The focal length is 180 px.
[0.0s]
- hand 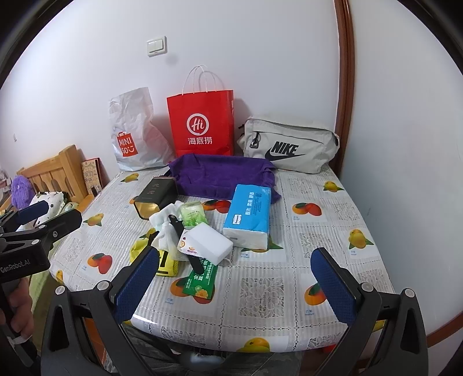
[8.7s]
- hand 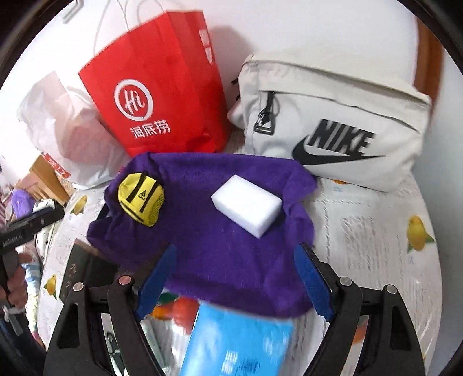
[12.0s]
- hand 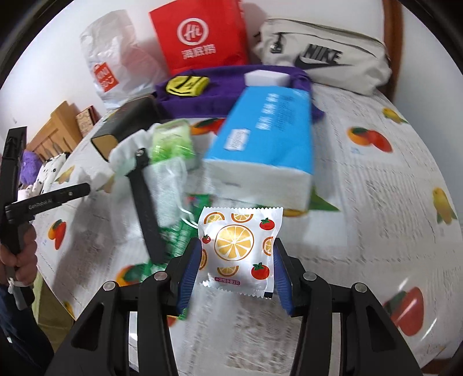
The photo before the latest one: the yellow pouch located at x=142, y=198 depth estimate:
27.9 cm
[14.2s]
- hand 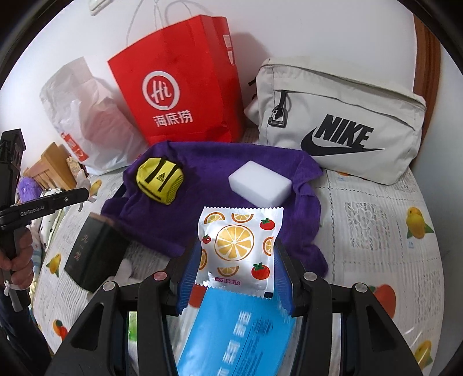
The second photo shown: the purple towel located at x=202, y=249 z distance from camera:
22.6 cm
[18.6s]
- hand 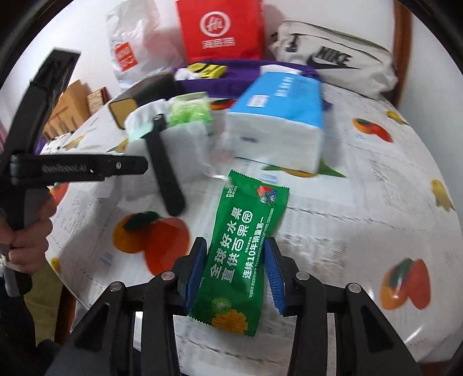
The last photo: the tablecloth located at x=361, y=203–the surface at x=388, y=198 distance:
4.2 cm
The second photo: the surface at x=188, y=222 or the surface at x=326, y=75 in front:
the surface at x=326, y=75
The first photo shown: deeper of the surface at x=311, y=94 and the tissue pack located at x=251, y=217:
the surface at x=311, y=94
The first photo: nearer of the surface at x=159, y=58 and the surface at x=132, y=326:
the surface at x=132, y=326
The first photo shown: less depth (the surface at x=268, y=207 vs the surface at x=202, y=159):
the surface at x=268, y=207
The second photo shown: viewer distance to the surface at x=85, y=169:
29.8 cm
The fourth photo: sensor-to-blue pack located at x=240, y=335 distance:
11.3 cm
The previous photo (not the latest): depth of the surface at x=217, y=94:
26.3 cm
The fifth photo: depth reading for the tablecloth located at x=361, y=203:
14.0 cm
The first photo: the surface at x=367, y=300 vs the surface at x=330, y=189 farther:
the surface at x=330, y=189
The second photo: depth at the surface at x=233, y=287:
19.0 cm
